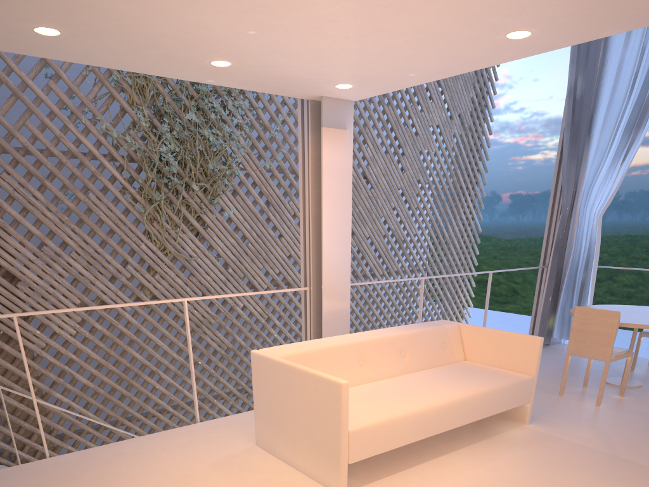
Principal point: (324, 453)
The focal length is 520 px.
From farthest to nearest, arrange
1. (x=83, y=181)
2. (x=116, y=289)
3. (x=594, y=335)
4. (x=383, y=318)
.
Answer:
(x=383, y=318) > (x=116, y=289) > (x=83, y=181) > (x=594, y=335)

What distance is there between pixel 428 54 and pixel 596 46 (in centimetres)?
199

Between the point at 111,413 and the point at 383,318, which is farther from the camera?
the point at 383,318

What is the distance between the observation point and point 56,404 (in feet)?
10.3

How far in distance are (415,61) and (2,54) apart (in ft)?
7.02

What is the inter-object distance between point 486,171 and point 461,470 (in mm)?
4828

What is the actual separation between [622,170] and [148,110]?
2659 millimetres

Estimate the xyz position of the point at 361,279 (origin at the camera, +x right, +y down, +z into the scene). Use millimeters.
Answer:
(323, -1510, 4546)

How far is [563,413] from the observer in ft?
7.28

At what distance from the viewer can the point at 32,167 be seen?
8.71 ft

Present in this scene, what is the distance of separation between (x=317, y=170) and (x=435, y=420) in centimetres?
115

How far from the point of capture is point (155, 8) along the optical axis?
112 centimetres

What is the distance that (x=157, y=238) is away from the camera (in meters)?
3.20

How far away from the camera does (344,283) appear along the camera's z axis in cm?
223

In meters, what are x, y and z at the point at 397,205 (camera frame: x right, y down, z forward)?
(0.64, -2.17, 4.58)

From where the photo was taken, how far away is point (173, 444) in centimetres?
191

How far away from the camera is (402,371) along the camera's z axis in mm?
2021

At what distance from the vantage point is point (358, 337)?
1.95m

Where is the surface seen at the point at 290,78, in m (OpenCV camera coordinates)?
(-0.11, -1.20, 1.67)

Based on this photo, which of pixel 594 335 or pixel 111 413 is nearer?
pixel 594 335

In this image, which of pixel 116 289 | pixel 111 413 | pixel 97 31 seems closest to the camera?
pixel 97 31

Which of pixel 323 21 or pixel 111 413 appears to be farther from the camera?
pixel 111 413

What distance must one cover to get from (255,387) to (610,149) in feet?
8.46
